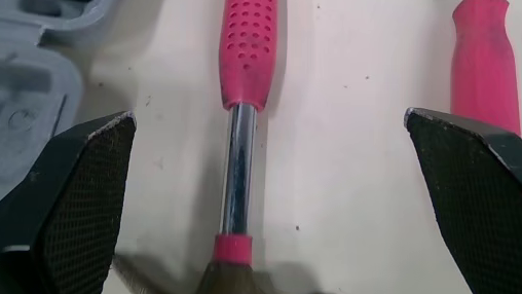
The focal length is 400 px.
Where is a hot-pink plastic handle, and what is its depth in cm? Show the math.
Position in the image: (248, 46)
Edge pixels: (225, 3), (276, 6)
Apparent span = √((276 - 225)² + (6 - 3)²) = 51 px
Real span ≈ 2.0 cm
Distance = focal length · real span / apparent span = 400 · 2.0 / 51 = 15.7 cm
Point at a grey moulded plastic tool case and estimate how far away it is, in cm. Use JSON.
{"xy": [5, 93], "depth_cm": 12.7}
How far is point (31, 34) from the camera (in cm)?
13.2
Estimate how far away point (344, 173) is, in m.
0.142
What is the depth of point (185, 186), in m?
0.133
